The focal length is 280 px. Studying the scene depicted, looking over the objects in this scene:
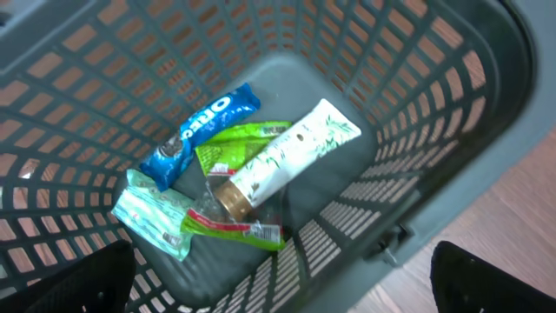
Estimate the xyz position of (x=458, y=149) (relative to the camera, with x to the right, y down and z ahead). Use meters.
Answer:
(0.113, -0.005, 0.176)

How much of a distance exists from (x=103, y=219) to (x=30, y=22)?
0.821 feet

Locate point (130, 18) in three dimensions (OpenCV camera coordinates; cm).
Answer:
(-13.5, -12.6, 25.4)

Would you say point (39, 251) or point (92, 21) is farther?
point (39, 251)

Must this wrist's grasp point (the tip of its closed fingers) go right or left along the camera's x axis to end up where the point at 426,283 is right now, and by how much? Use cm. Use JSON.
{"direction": "right", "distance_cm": 4.8}

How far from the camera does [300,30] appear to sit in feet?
1.210

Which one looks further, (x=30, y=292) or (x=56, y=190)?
(x=56, y=190)

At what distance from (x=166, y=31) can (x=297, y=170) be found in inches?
8.60

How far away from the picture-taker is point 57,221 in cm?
31.3

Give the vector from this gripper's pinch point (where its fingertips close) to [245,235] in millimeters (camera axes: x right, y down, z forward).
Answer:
(-43, 68, 273)

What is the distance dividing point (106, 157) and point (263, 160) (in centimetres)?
21.5

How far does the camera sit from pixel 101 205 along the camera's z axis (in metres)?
0.386

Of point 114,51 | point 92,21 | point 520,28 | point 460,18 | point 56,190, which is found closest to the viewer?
point 520,28

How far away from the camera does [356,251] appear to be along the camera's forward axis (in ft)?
0.538

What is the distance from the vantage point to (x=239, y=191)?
13.44 inches

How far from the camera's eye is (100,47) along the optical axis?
25.8 centimetres

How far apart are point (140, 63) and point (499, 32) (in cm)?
31.3

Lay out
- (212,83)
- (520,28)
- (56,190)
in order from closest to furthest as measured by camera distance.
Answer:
(520,28)
(56,190)
(212,83)

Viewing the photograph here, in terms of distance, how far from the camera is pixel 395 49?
262 millimetres

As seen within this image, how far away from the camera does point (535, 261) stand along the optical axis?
1.265 feet

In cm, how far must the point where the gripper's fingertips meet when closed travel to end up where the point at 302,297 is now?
8.4

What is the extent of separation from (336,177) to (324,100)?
0.115m

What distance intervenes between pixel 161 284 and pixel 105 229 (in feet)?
0.346

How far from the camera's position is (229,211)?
0.341 meters

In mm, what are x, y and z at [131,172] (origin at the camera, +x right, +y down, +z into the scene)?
(-211, 22, 403)

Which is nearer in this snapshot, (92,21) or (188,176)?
(92,21)

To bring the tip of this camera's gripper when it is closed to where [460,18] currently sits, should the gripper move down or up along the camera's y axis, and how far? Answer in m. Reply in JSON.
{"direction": "up", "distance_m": 0.130}
